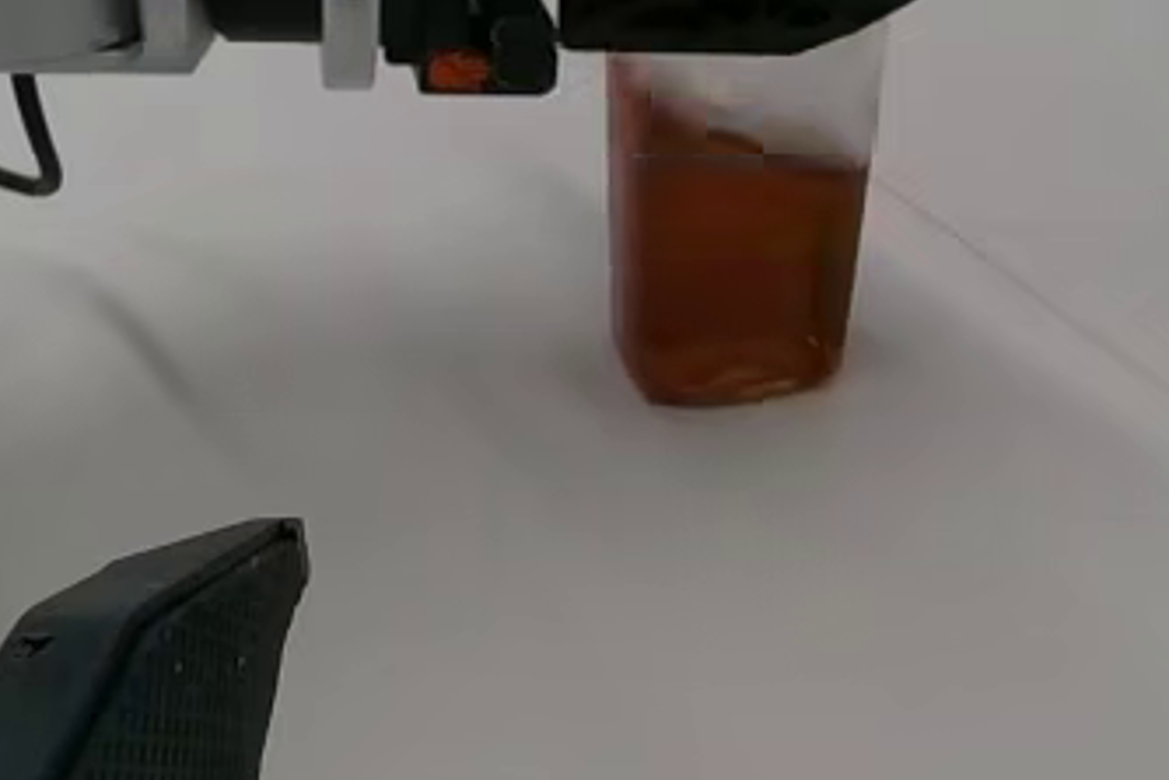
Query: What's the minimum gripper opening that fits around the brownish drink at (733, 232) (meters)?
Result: 0.058 m
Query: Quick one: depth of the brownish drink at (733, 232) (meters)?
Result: 0.316 m
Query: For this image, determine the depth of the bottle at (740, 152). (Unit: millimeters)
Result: 301 mm
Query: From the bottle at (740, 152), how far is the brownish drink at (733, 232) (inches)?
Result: 0.8 in
